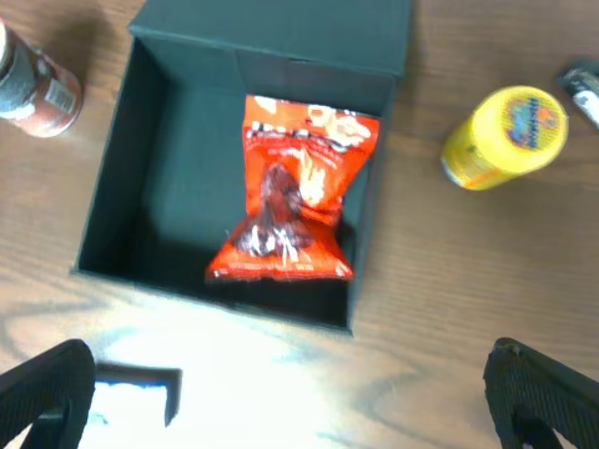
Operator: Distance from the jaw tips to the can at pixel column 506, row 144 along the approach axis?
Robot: 183 millimeters
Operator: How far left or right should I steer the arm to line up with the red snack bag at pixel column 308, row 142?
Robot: 15 millimeters to the right
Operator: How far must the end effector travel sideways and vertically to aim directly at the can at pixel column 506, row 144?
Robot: 138 millimeters to the right / 10 millimeters up
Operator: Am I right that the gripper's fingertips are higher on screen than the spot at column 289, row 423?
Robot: yes
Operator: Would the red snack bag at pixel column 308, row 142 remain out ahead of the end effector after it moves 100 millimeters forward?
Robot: yes
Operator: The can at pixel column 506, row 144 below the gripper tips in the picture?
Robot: no
